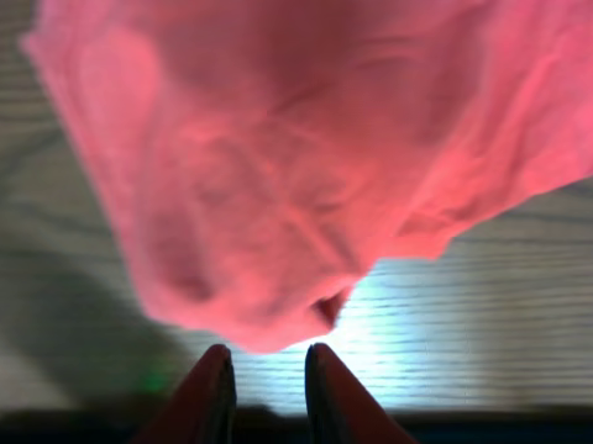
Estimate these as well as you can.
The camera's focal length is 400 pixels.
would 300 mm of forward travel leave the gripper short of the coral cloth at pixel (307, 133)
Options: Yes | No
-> No
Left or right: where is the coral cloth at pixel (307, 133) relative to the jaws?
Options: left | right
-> right
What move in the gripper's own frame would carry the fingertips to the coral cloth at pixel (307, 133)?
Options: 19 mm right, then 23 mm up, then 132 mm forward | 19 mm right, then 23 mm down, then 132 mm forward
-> 19 mm right, then 23 mm up, then 132 mm forward
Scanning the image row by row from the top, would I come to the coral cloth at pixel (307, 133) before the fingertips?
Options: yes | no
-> yes
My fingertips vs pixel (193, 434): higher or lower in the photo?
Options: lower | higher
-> higher
